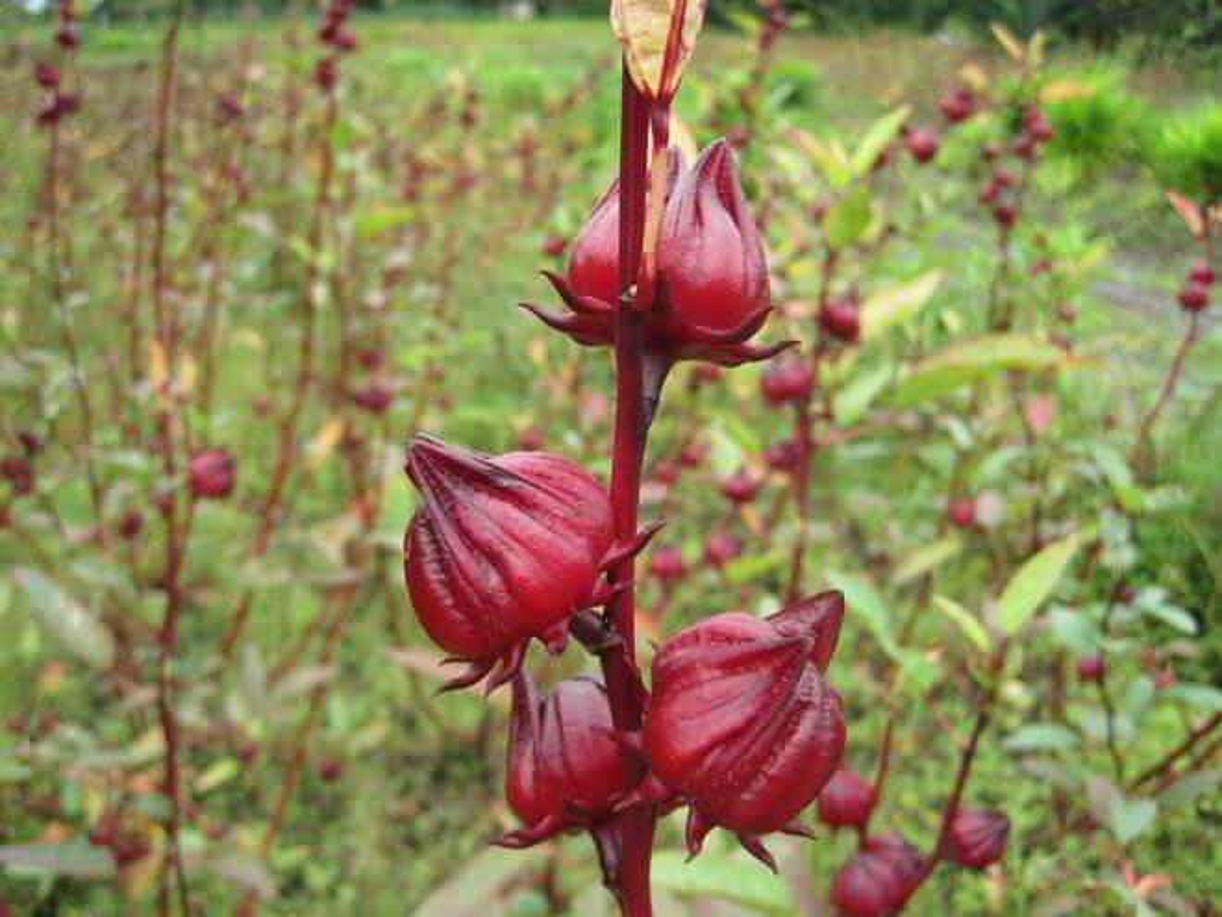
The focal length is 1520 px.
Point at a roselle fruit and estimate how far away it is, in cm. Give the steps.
Pixel: (747, 719)
Endpoints: (693, 854), (784, 608)
Apparent span = √((784 − 693)² + (854 − 608)²) = 262 px
Actual span ≈ 4.6 cm
Distance = focal length × actual span ÷ apparent span = 1520 × 4.6 ÷ 262 = 26.7 cm
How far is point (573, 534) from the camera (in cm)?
26.3
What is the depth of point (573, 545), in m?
0.263
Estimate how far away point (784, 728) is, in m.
0.266
